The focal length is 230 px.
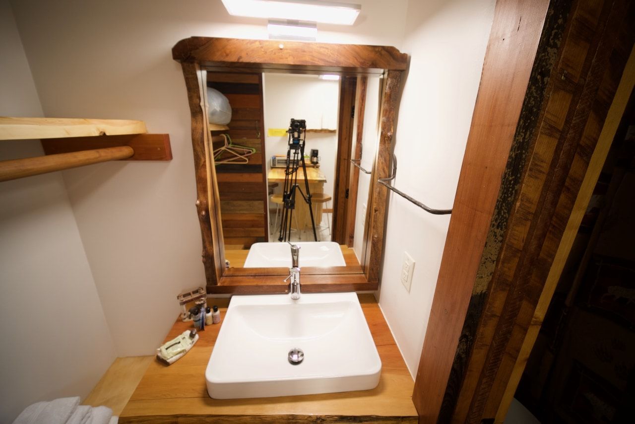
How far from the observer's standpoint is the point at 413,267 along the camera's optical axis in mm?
734

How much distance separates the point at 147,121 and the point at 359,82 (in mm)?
816

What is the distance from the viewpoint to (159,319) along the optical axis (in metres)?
1.11

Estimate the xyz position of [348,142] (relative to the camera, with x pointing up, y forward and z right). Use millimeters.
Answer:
(309, 1022, 138)

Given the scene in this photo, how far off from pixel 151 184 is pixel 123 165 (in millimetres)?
116

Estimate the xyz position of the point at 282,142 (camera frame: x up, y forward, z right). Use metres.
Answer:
(0.29, 0.97, -0.15)

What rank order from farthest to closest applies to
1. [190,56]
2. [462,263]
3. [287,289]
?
[287,289] → [190,56] → [462,263]

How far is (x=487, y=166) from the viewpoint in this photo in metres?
0.42

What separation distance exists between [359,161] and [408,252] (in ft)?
1.57

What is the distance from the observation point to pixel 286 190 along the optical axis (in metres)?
1.04

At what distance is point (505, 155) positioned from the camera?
0.38m

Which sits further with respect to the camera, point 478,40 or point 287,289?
point 287,289

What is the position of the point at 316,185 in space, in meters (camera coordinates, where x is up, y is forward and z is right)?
(0.12, 1.06, -0.01)

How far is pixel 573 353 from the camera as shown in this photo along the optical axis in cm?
88

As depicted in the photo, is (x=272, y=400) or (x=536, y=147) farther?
(x=272, y=400)

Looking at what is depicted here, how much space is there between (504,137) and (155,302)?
1.40 metres

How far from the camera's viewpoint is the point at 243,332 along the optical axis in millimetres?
882

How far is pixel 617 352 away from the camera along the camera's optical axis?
0.79 m

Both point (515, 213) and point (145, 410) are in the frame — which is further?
point (145, 410)

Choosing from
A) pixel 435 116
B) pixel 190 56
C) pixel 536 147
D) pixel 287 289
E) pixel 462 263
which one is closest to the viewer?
pixel 536 147

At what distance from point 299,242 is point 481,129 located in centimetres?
85

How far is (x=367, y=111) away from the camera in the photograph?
954 mm

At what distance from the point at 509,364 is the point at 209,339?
3.01ft
